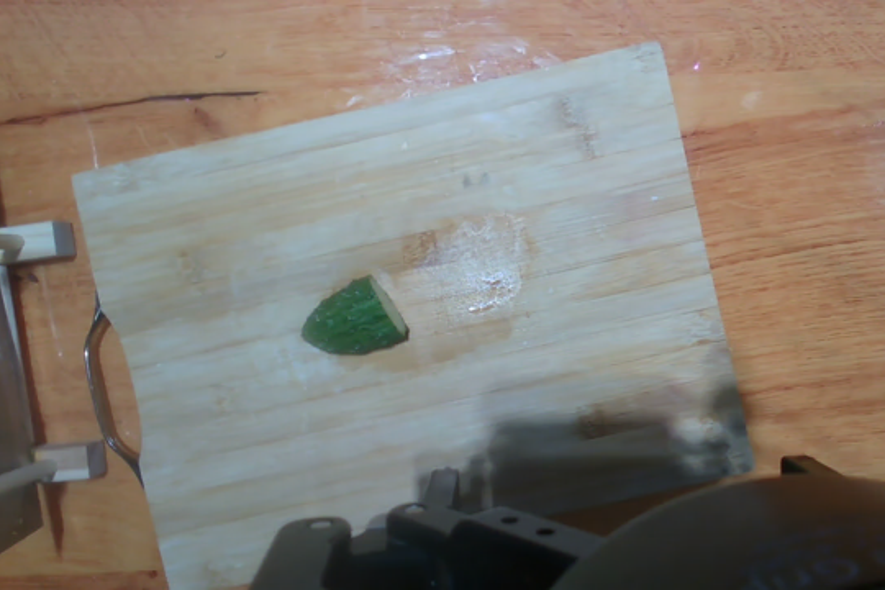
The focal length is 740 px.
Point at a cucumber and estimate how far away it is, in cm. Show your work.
Location: (354, 325)
Edges: (332, 296), (368, 352)
Size in the image = √((368 − 332)² + (352 − 296)²) = 67 px
Physical size ≈ 3.5 cm
Distance = focal length × physical size / size in the image = 740 × 3.5 / 67 = 38.7 cm
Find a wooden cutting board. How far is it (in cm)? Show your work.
Location: (494, 194)
Edges: (135, 384), (706, 255)
Size in the image = √((706 − 135)² + (384 − 255)²) = 585 px
Physical size ≈ 32.2 cm
Distance = focal length × physical size / size in the image = 740 × 32.2 / 585 = 40.7 cm
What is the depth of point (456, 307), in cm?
40.9
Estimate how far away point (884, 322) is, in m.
0.419
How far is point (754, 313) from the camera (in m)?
0.420
